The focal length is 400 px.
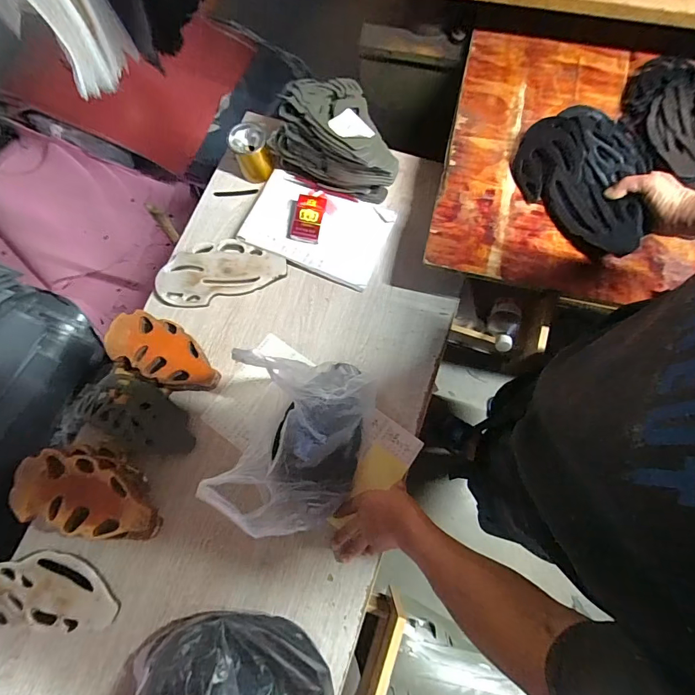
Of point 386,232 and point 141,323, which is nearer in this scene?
point 141,323

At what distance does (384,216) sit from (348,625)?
0.74 metres

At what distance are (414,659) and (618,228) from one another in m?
1.13

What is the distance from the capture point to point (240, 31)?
1615 mm

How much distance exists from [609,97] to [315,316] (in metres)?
0.66

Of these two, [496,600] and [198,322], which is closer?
[496,600]

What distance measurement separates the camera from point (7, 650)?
2.076 feet

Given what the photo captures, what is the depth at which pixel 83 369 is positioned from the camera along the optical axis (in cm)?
135.8

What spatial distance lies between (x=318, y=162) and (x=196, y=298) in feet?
1.16

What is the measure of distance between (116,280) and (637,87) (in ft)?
4.99

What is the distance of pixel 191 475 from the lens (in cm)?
70.5

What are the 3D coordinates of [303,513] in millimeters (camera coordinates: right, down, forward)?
(-58, 219, 531)

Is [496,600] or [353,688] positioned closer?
[496,600]

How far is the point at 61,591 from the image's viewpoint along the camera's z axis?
0.63 metres

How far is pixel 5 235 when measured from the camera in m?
1.44

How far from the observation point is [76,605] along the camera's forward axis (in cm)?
62.8

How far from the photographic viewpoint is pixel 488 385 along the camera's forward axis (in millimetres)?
1469

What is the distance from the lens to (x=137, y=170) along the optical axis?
1527mm

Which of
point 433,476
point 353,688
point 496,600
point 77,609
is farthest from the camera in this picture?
point 433,476

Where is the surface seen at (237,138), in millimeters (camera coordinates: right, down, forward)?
(-220, -418, 806)

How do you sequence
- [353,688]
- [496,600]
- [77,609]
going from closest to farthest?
[496,600], [77,609], [353,688]

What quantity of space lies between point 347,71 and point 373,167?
3.833ft

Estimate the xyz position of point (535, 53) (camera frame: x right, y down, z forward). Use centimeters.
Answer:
(35.1, -54.8, 75.4)
